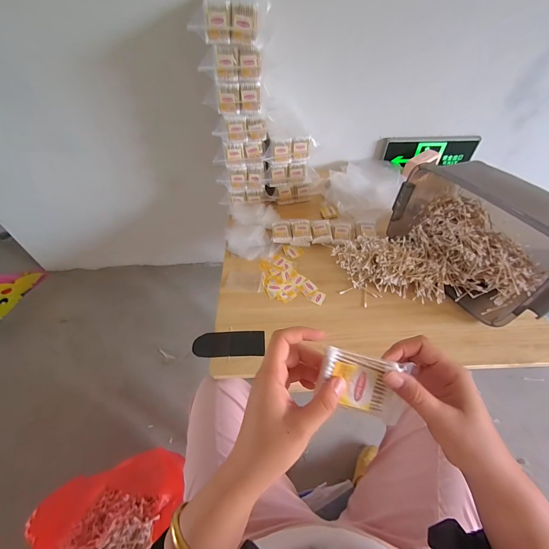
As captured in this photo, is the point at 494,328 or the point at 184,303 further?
the point at 184,303

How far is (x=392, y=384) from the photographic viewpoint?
26.5cm

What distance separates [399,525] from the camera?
1.350 feet

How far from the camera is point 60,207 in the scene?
1.346 meters

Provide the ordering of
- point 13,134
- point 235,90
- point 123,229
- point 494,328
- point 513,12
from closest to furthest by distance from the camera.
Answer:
point 494,328 → point 235,90 → point 513,12 → point 13,134 → point 123,229

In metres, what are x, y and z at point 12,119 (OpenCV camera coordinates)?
(-1.027, -0.606, 1.129)

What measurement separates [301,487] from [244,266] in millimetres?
714

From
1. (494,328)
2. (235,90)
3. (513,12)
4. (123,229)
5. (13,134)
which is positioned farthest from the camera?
(123,229)

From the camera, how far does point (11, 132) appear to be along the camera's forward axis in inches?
44.76

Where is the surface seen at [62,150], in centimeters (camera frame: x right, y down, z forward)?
(-94.4, -55.2, 128.4)

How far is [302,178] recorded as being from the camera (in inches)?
35.90

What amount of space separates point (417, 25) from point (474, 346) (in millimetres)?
979

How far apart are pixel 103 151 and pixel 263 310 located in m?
1.225

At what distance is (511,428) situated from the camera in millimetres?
1004

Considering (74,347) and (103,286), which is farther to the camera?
(103,286)

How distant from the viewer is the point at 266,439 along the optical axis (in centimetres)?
24.5

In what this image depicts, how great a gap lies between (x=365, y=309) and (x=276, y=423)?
51.3cm

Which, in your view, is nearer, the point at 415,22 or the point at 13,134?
the point at 415,22

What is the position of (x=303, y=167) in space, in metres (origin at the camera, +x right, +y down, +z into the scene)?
(0.089, -0.328, 0.885)

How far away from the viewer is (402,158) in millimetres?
1068

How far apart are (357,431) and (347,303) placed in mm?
515

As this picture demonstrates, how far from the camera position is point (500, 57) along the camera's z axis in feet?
3.047

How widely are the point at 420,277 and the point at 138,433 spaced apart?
1.036m
